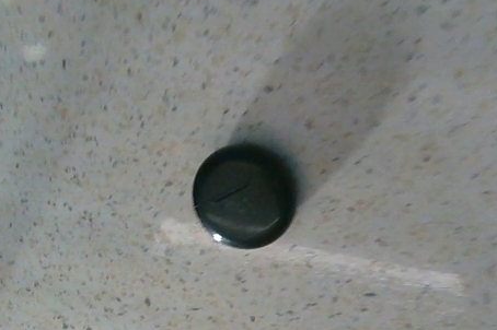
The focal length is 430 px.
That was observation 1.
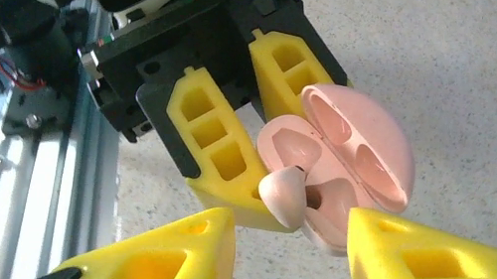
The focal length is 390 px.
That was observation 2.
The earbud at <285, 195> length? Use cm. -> about 1.7 cm
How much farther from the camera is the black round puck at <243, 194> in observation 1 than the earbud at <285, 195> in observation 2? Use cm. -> 8.1 cm
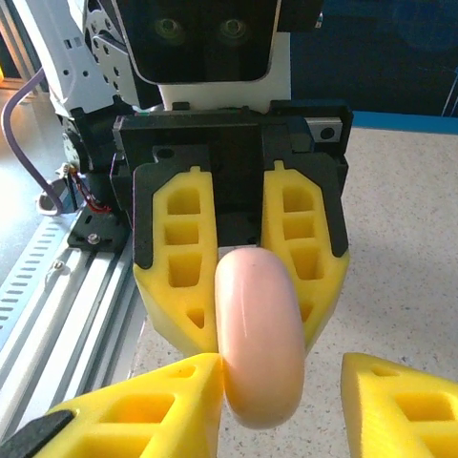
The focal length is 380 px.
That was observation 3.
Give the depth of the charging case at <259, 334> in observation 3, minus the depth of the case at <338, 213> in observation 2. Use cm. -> -3.0 cm
